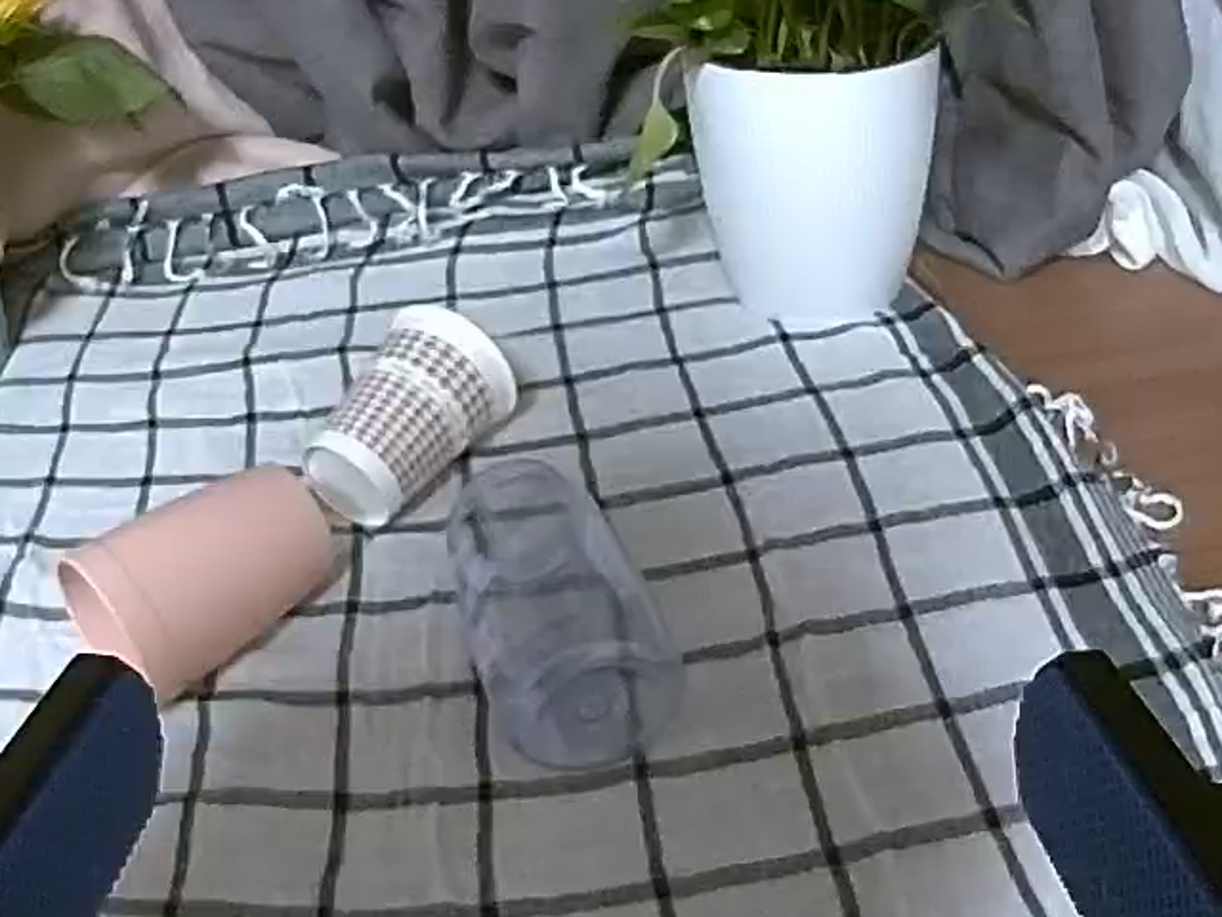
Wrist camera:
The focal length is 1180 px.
- What's the camera's distance to the dotted paper cup at (436, 386) in cm? Use a full sentence.
- Seen from the camera, the dotted paper cup at (436, 386) lies at a depth of 54.1 cm.
- Quick check: the white pot wider than 8 cm? (yes/no)
- Yes
- Work out whether the pink cup at (212, 568) or the white potted plant at (797, 16) is the more distant one. Use a full sentence.
- Measured from the camera, the farther of the pink cup at (212, 568) and the white potted plant at (797, 16) is the white potted plant.
